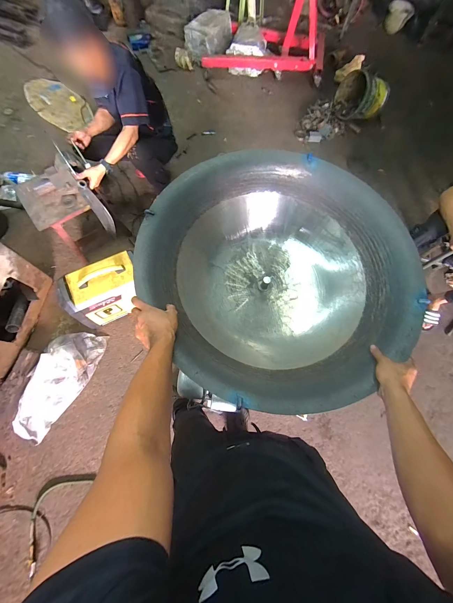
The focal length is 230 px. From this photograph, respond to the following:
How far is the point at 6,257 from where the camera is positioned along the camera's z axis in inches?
43.80

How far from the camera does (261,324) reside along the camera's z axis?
776mm

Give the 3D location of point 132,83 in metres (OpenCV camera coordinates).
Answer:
(-0.432, -1.000, 1.050)

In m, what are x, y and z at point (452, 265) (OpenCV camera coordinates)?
(1.061, -0.171, 1.075)

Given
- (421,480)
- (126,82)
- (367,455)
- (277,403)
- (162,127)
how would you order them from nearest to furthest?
1. (421,480)
2. (277,403)
3. (126,82)
4. (367,455)
5. (162,127)

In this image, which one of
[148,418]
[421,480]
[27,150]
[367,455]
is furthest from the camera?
[27,150]

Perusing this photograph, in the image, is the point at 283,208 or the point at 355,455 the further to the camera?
the point at 355,455

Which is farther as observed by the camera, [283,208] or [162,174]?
[162,174]

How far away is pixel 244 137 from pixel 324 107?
72.1cm

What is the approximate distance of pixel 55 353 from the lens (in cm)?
115.3

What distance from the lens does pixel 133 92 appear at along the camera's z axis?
1.07 meters

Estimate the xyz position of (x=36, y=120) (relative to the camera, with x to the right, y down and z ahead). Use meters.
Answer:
(-1.581, -1.508, 1.904)

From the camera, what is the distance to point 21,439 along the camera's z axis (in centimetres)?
115.0

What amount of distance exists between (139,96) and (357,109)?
182.0 cm

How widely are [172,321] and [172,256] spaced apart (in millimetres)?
254

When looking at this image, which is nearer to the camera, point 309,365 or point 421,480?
point 421,480

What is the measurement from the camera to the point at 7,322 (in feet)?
4.00

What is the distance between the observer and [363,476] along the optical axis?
3.823 feet

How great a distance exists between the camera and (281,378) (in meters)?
0.58

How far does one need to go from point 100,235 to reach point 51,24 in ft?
3.02

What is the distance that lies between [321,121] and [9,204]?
2.40 meters

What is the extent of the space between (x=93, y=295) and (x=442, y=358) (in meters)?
1.96

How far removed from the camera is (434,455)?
372 millimetres
